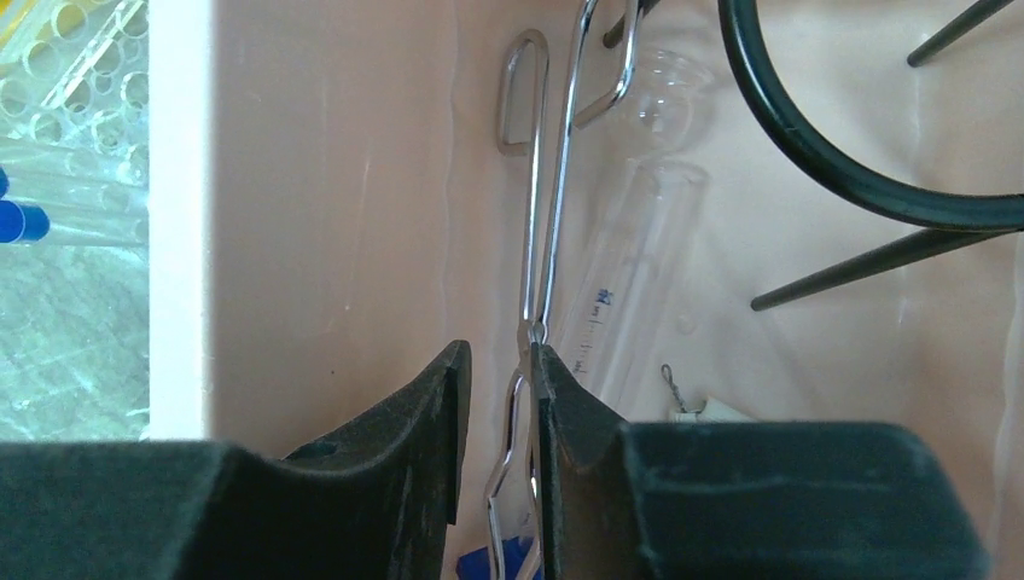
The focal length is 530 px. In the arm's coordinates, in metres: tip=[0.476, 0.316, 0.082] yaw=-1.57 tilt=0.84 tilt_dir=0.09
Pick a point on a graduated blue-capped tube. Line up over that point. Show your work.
Graduated blue-capped tube: pixel (23, 218)
Where the gripper would land: (524, 329)
Offset right in the image ≈ -0.140 m
Offset up in the image ≈ 0.039 m
Image right, in the arm's axes = (cos(yaw), sin(yaw)) = (cos(-1.57), sin(-1.57)) = (0.001, -1.000)
Image up, in the arm's axes = (-sin(yaw), cos(yaw)) = (1.000, 0.001)
Move = offset right · image right + offset up · image up = -0.140 · (0.001, -1.000) + 0.039 · (1.000, 0.001) = (0.039, 0.140) m
Goal = tip + move = (0.476, 0.316) + (0.039, 0.140) = (0.515, 0.456) m
Distance to move = √(0.039² + 0.140²) = 0.145 m
Lined up before moving (within 0.02 m)? 0.145 ≥ 0.02, so no
